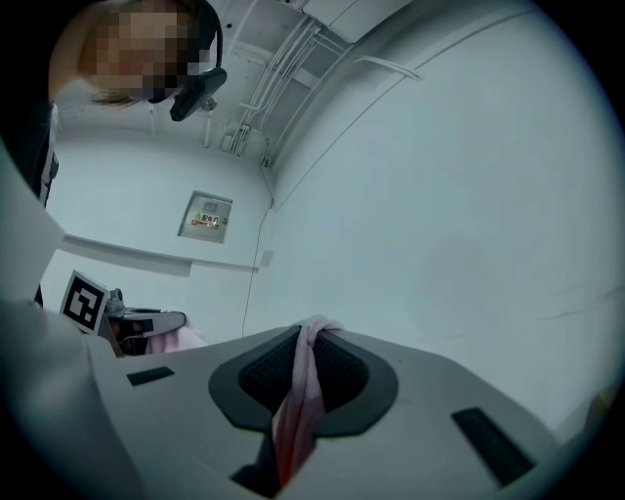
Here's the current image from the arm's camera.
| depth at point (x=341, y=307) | 0.627 metres. |
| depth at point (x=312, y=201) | 0.977 metres. |
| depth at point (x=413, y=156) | 0.428 metres. |
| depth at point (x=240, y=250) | 1.392 metres. |
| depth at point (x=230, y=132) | 1.395 metres. |
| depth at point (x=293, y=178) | 1.345 metres. |
